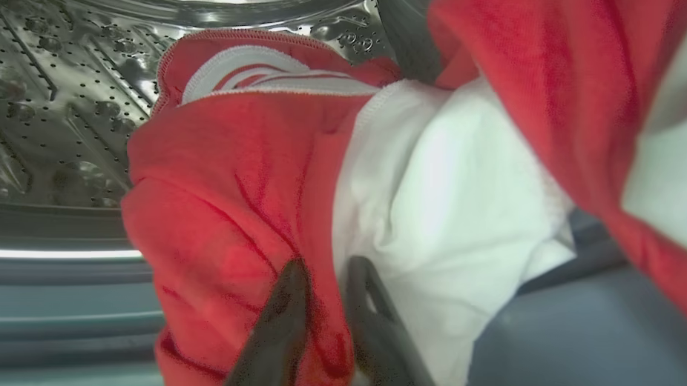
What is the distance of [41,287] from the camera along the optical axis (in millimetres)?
112

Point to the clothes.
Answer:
(240,172)

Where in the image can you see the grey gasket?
[3,320]

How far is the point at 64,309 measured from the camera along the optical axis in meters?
0.11

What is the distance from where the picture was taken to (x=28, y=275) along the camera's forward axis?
11.3 centimetres

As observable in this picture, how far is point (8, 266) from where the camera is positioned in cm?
11.1
